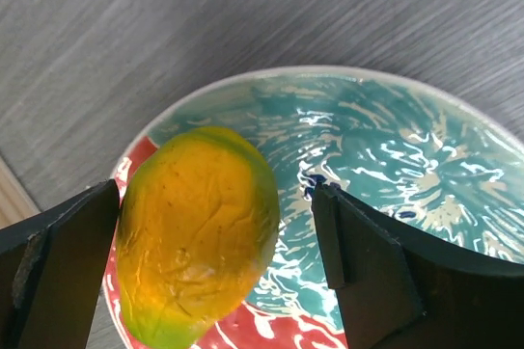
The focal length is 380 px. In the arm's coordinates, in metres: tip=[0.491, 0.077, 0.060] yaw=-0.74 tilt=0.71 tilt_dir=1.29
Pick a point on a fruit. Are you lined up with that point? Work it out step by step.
Fruit: at (199, 219)
Spot straight below the gripper: (216, 196)
Gap right in the picture ≈ 0.006 m (measured in the arm's xy plane; from this camera angle, the point appears left of the landing spot)
Gap up in the picture ≈ 0.003 m
Picture right, in the arm's axes = (cos(yaw), sin(yaw)) = (cos(-0.74), sin(-0.74)) = (0.738, -0.674)
Picture up, in the arm's axes = (-sin(yaw), cos(yaw)) = (0.674, 0.738)
Move = gap right × picture right + gap up × picture up = 0.006 × (0.738, -0.674) + 0.003 × (0.674, 0.738) = (0.006, -0.002) m
Goal = tip + move = (0.491, 0.077) + (0.006, -0.002) = (0.497, 0.075) m
Length of the move = √(0.006² + (-0.002)²) = 0.006 m
Lined up (within 0.02 m)? 0.006 < 0.02, so yes
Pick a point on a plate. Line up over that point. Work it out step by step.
Plate: at (388, 137)
Spot straight below the gripper: (216, 196)
Gap right in the picture ≈ 0.062 m
Gap up in the picture ≈ 0.024 m
Picture right, in the arm's axes = (cos(yaw), sin(yaw)) = (cos(-0.74), sin(-0.74)) = (0.738, -0.674)
Picture up, in the arm's axes = (-sin(yaw), cos(yaw)) = (0.674, 0.738)
Move = gap right × picture right + gap up × picture up = 0.062 × (0.738, -0.674) + 0.024 × (0.674, 0.738) = (0.062, -0.024) m
Goal = tip + move = (0.491, 0.077) + (0.062, -0.024) = (0.553, 0.053) m
Length of the move = √(0.062² + (-0.024)²) = 0.066 m
Lined up already (within 0.02 m)? 0.066 ≥ 0.02, so no
